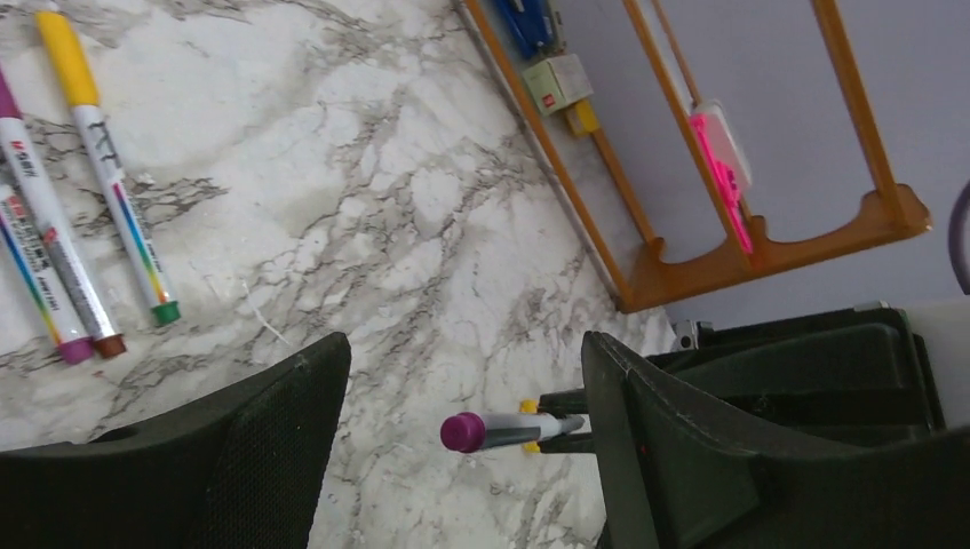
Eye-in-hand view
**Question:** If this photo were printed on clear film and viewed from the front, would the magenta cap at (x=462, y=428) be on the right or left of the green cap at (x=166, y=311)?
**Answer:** right

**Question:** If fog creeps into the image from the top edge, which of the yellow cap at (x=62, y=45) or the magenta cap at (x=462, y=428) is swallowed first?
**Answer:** the yellow cap

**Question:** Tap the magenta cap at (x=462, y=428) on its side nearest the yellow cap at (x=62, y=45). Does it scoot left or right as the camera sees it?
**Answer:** right

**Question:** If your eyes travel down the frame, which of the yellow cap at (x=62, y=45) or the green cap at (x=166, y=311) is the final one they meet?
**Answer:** the green cap

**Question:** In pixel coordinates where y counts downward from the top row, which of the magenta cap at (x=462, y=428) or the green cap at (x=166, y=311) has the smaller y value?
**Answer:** the green cap

